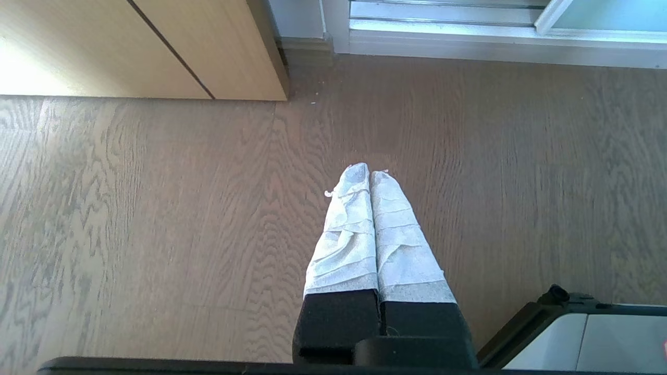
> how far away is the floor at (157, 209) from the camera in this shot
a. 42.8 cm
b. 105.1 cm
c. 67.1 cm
c.
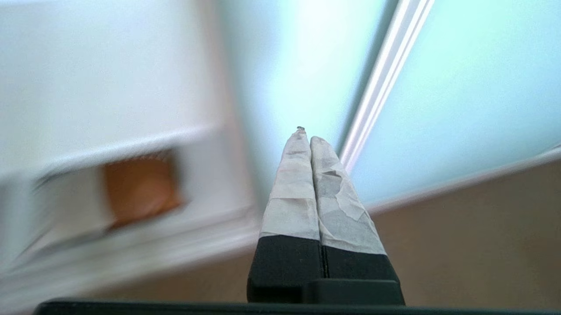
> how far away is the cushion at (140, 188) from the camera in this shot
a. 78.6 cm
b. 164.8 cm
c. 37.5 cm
a.
